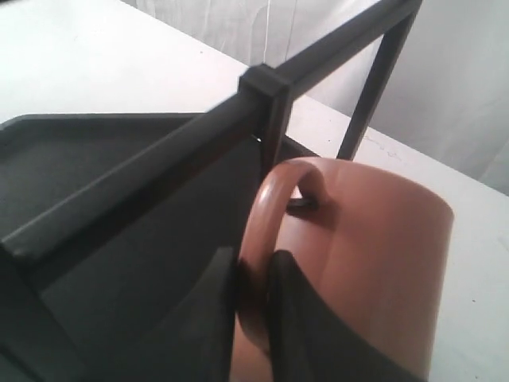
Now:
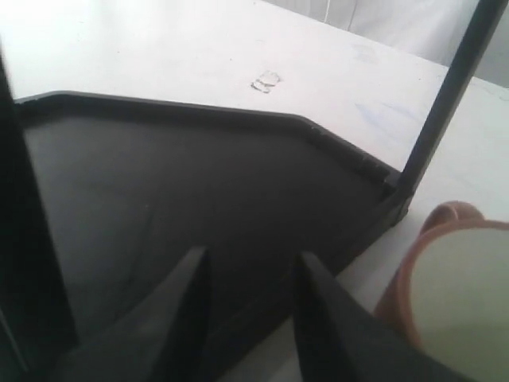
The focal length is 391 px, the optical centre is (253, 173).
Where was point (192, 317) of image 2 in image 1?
on the gripper
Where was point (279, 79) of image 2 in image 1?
hidden
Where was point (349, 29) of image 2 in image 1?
hidden
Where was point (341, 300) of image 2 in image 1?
on the gripper
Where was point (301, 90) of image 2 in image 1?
hidden
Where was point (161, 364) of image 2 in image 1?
on the gripper
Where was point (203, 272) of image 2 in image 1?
on the gripper
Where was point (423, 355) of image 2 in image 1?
on the gripper
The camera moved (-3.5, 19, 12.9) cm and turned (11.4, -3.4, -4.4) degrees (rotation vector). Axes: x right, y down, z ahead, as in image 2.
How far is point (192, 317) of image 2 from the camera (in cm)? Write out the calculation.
Same point in image 1: it moves with the camera, so can't triangulate
Depth by eye ≈ 9.0 cm
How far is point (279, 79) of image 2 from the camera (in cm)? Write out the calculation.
Same point in image 1: hidden, so can't triangulate
Depth by eye ≈ 41.5 cm
